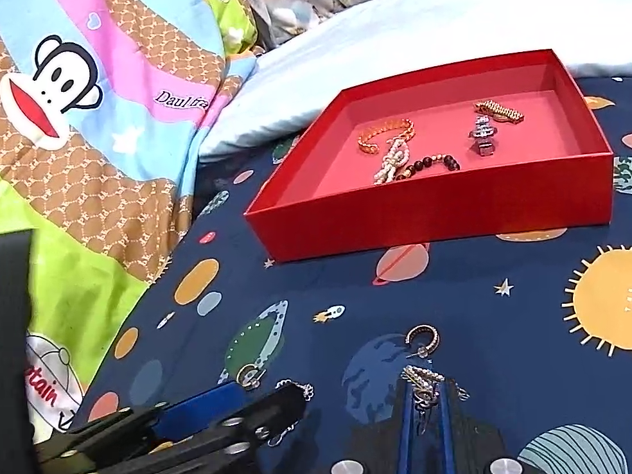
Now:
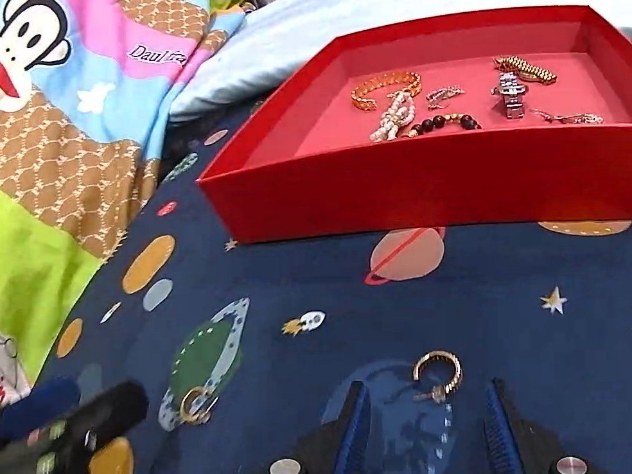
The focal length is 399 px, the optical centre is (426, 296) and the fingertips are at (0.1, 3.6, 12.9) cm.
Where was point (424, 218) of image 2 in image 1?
[414, 237]
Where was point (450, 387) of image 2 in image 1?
[430, 346]
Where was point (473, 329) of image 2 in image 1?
[447, 311]
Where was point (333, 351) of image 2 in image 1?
[351, 331]
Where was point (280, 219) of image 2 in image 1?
[308, 242]
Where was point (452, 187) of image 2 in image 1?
[435, 213]
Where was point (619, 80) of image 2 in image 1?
[570, 115]
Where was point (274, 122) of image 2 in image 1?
[298, 168]
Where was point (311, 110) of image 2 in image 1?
[326, 155]
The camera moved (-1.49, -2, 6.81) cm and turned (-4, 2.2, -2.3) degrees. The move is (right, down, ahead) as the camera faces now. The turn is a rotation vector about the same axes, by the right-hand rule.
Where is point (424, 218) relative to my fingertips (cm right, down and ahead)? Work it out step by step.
In image 1: (414, 237)
Lens distortion: small
Corrected for the turn = (414, 237) rotated by (4, -2.2, 2.3) degrees = (401, 207)
Shift in x = 401 - 424 = -23 px
Pixels from centre = 401 - 426 = -25 px
Depth = (focal length * move right - pixels from centre * move ahead) / shift = (399 * (-1.49) - (-25) * 6.81) / (-23) = (-594.51 - (-170.25)) / (-23) = -424.26 / (-23) = 18.4 cm
Right of the camera = (x - centre x) * depth / focal length = (424 - 426) * 18.4 / 399 = -0.1 cm
Down from the camera = (y - centre y) * depth / focal length = (218 - 296) * 18.4 / 399 = -3.6 cm
Offset = (right, down, depth) - fingertips = (-0.1, -3.6, 18.4) - (0.1, 3.6, 12.9) = (-0.2, -7.2, 5.5) cm
Would the fingertips close on that exact spot? no
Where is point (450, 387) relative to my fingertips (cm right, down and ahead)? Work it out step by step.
In image 1: (430, 346)
Lens distortion: small
Corrected for the turn = (430, 346) rotated by (4, -2.2, 2.3) degrees = (413, 318)
Shift in y = 318 - 387 = -69 px
Pixels from centre = 318 - 296 = 22 px
Depth = (focal length * move down - pixels from centre * move ahead) / shift = (399 * (-2) - 22 * 6.81) / (-69) = (-798 - 149.82) / (-69) = -947.82 / (-69) = 13.7 cm
Right of the camera = (x - centre x) * depth / focal length = (450 - 426) * 13.7 / 399 = 0.8 cm
Down from the camera = (y - centre y) * depth / focal length = (387 - 296) * 13.7 / 399 = 3.1 cm
Offset = (right, down, depth) - fingertips = (0.8, 3.1, 13.7) - (0.1, 3.6, 12.9) = (0.7, -0.5, 0.8) cm
Would the fingertips close on that exact spot? maybe
